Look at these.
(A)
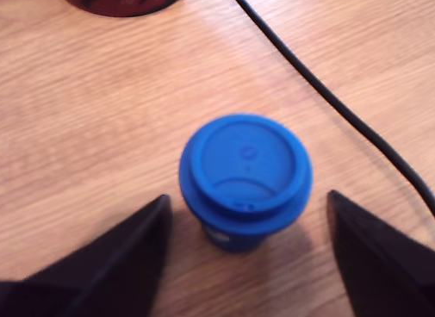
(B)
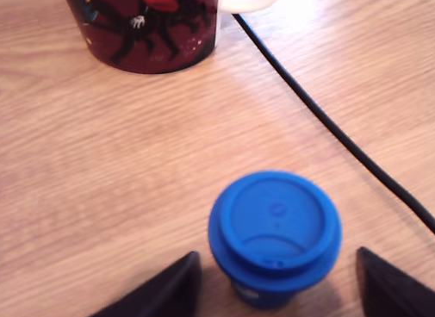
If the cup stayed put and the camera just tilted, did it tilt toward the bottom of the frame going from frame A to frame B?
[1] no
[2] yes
1
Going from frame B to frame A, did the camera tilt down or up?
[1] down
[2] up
1
